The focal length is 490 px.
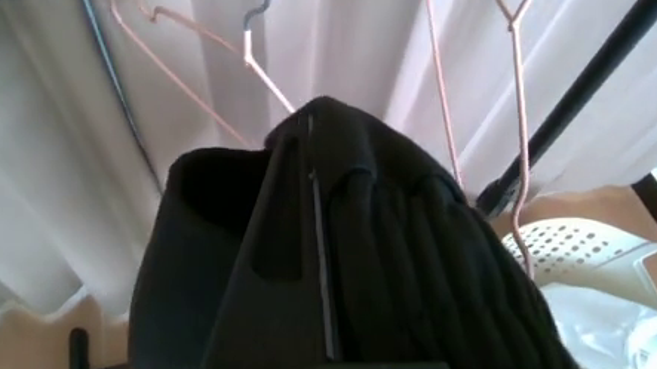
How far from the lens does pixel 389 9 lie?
0.637 metres

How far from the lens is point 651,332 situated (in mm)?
1019

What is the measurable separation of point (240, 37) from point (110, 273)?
2.317ft

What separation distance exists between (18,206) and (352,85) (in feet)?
1.870

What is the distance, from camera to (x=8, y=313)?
4.011ft

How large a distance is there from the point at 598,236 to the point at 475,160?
34.0 cm

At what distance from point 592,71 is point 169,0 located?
0.433 m

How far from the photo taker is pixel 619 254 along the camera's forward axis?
119.8 cm

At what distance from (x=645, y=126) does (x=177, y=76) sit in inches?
46.39

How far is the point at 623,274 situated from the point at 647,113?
0.388 meters

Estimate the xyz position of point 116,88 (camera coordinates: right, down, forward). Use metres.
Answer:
(-0.262, -0.119, 0.573)

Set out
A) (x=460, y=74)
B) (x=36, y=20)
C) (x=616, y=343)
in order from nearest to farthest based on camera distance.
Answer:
(x=36, y=20)
(x=460, y=74)
(x=616, y=343)

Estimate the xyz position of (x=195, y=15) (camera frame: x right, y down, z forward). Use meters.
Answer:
(-0.164, -0.208, 0.573)

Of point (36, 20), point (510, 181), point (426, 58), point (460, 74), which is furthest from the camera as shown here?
point (460, 74)

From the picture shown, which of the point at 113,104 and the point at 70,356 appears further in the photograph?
the point at 70,356

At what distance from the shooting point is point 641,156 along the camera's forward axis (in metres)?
1.424

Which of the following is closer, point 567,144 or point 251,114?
point 251,114

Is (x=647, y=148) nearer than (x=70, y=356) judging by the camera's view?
No

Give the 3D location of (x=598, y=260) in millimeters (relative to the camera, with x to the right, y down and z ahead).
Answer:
(662, 184, 1245)

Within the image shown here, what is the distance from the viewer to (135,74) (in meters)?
0.576

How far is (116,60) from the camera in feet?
1.775

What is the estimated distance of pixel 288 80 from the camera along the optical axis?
71.5 cm

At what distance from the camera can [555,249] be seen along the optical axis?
129.4 cm
